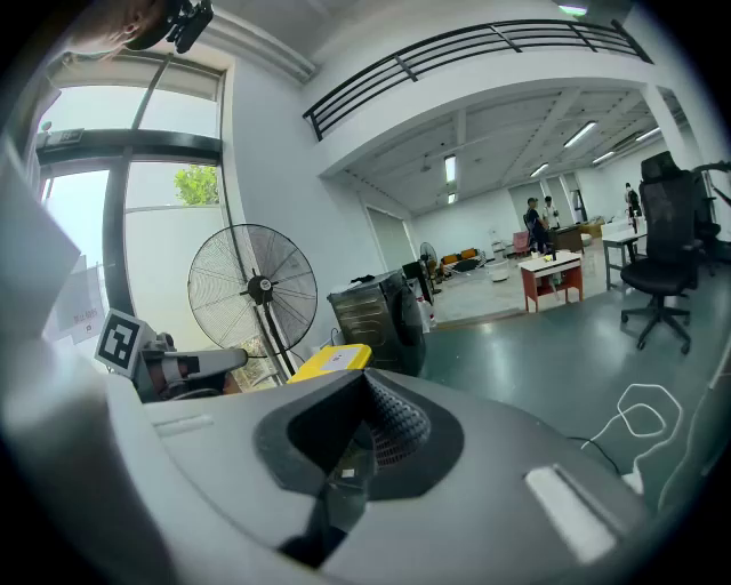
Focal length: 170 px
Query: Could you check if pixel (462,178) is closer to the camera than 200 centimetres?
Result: No
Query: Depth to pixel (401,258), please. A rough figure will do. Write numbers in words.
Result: Four hundred ninety-seven centimetres
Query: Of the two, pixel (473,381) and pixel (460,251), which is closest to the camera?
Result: Pixel (473,381)
